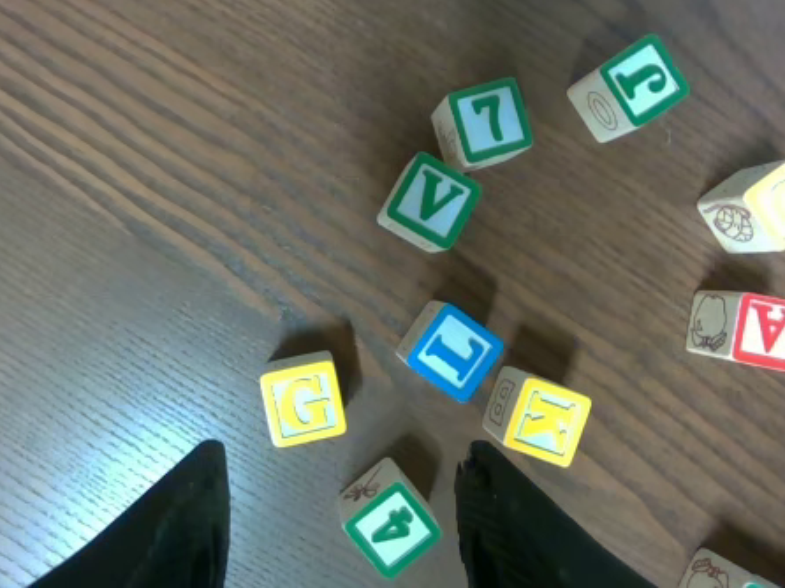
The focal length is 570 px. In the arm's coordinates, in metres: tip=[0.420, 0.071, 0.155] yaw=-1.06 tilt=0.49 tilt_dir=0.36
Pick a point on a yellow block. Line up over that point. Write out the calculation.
Yellow block: at (551, 411)
Where the gripper would land: (309, 367)
Offset right in the image ≈ 0.098 m
Offset up in the image ≈ -0.018 m
Image right, in the arm's axes = (cos(yaw), sin(yaw)) = (cos(-1.06), sin(-1.06)) = (0.489, -0.872)
Image up, in the arm's axes = (-sin(yaw), cos(yaw)) = (0.872, 0.489)
Move = offset right × image right + offset up × image up = 0.098 × (0.489, -0.872) + (-0.018) × (0.872, 0.489) = (0.032, -0.094) m
Target = tip + move = (0.420, 0.071) + (0.032, -0.094) = (0.452, -0.023) m
Distance to move = √(0.032² + (-0.094)²) = 0.099 m
Already lined up (within 0.02 m)? 0.099 ≥ 0.02, so no
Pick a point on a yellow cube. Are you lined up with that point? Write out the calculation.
Yellow cube: at (301, 393)
Where the gripper would land: (309, 367)
Offset right in the image ≈ -0.004 m
Offset up in the image ≈ -0.011 m
Image right, in the arm's axes = (cos(yaw), sin(yaw)) = (cos(-1.06), sin(-1.06)) = (0.489, -0.872)
Image up, in the arm's axes = (-sin(yaw), cos(yaw)) = (0.872, 0.489)
Move = offset right × image right + offset up × image up = -0.004 × (0.489, -0.872) + (-0.011) × (0.872, 0.489) = (-0.012, -0.002) m
Target = tip + move = (0.420, 0.071) + (-0.012, -0.002) = (0.408, 0.069) m
Distance to move = √((-0.012)² + (-0.002)²) = 0.012 m
Lined up (within 0.02 m)? 0.012 < 0.02, so yes
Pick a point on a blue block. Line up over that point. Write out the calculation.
Blue block: at (458, 351)
Where the gripper would land: (309, 367)
Offset right in the image ≈ 0.060 m
Offset up in the image ≈ 0.007 m
Image right, in the arm's axes = (cos(yaw), sin(yaw)) = (cos(-1.06), sin(-1.06)) = (0.489, -0.872)
Image up, in the arm's axes = (-sin(yaw), cos(yaw)) = (0.872, 0.489)
Move = offset right × image right + offset up × image up = 0.060 × (0.489, -0.872) + 0.007 × (0.872, 0.489) = (0.035, -0.049) m
Target = tip + move = (0.420, 0.071) + (0.035, -0.049) = (0.455, 0.022) m
Distance to move = √(0.035² + (-0.049)²) = 0.060 m
Already lined up (within 0.02 m)? 0.060 ≥ 0.02, so no
